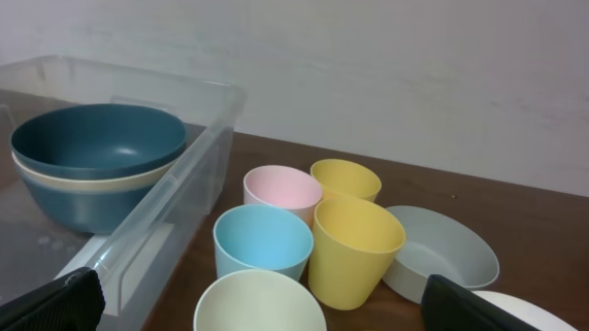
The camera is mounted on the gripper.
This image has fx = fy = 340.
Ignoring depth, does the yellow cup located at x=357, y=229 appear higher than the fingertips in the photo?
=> yes
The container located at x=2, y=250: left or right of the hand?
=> left
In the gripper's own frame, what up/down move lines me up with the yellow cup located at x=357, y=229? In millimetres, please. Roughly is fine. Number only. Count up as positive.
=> -109
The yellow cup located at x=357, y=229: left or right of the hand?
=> right
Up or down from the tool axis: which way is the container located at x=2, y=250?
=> down
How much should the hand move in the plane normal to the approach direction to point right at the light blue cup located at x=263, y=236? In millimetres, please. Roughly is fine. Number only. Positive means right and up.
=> 5, -99
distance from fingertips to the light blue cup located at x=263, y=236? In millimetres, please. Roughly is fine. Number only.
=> 202
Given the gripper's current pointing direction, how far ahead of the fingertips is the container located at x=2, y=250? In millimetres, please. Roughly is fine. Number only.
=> 182
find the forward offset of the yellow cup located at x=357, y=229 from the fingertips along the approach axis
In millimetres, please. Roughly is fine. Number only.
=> 201
